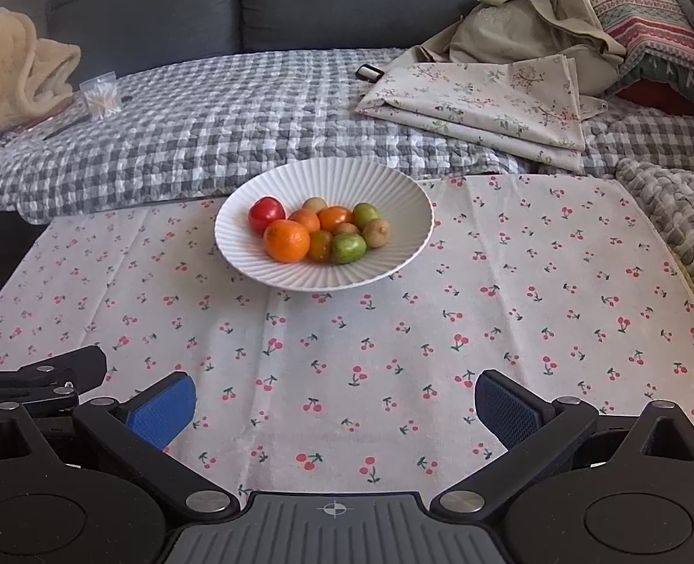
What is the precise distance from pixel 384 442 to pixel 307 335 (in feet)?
0.39

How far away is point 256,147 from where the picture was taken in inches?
20.81

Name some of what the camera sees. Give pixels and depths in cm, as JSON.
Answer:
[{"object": "white ribbed bowl", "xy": [393, 193], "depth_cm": 45.8}, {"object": "red tomato", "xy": [265, 214], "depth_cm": 41.8}, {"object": "orange", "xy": [286, 241], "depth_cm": 38.9}, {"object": "green fruit", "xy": [349, 247], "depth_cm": 39.3}, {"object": "canvas bag", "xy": [527, 20], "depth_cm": 63.2}, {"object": "cherry-print cloth", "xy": [510, 288], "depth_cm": 38.5}]

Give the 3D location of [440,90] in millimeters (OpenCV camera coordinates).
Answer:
(140, -281, 587)

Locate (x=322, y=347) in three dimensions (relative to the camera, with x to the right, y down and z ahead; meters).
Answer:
(-0.020, 0.054, 0.357)

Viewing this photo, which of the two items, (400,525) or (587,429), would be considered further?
(587,429)

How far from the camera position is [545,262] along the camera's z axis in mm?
401

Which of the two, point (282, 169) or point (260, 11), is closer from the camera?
point (282, 169)

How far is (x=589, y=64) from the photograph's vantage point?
20.91 inches

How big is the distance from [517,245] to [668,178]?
22.8 cm

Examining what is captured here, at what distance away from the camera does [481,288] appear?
389mm

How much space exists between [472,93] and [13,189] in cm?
76.3

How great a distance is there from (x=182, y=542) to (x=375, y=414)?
0.885 feet

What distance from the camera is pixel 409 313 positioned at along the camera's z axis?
14.83 inches

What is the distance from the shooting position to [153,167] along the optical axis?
21.02 inches

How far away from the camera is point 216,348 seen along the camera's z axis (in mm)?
361

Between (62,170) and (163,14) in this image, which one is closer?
(62,170)

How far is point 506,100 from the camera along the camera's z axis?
0.56m
